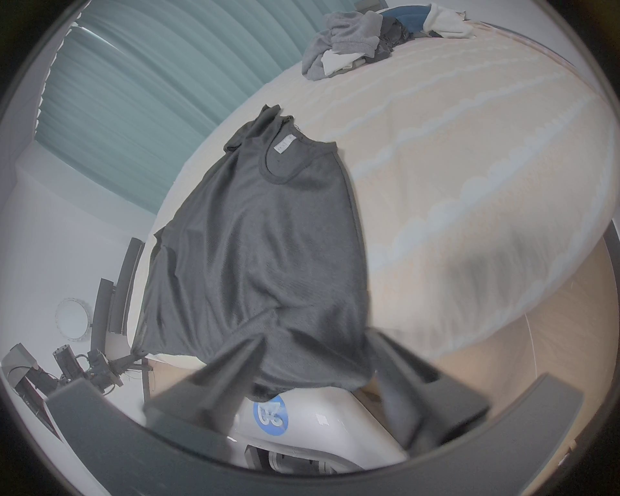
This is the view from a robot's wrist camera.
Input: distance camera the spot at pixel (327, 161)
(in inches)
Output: 5.7 inches
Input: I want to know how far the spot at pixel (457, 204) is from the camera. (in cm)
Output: 8.0 centimetres
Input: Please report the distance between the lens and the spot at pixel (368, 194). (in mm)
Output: 117 millimetres
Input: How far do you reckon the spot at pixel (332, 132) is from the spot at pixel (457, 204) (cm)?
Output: 15.6 centimetres
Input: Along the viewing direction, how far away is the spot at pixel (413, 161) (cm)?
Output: 10.6 centimetres
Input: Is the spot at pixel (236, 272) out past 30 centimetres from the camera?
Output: no
